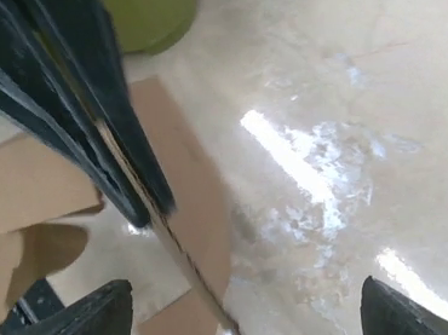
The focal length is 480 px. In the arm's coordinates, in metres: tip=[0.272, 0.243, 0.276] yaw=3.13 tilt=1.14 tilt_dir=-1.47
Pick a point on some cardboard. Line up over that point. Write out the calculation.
Cardboard: pixel (30, 186)
Where the gripper would land: (322, 326)
Gap right in the image: about -0.117 m
Gap up in the image: about 0.057 m
Image right, in the arm's axes = (cos(yaw), sin(yaw)) = (cos(3.13), sin(3.13)) = (-1.000, 0.012)
Image up, in the arm's axes = (-sin(yaw), cos(yaw)) = (-0.012, -1.000)
Move = gap right * image right + gap up * image up = -0.117 * (-1.000, 0.012) + 0.057 * (-0.012, -1.000) = (0.116, -0.058) m
Target = tip + move = (0.272, 0.243) + (0.116, -0.058) = (0.388, 0.185) m
Length of the move = sqrt(0.116^2 + (-0.058)^2) = 0.130 m
Lined up already (within 0.02 m)? 0.130 >= 0.02, so no
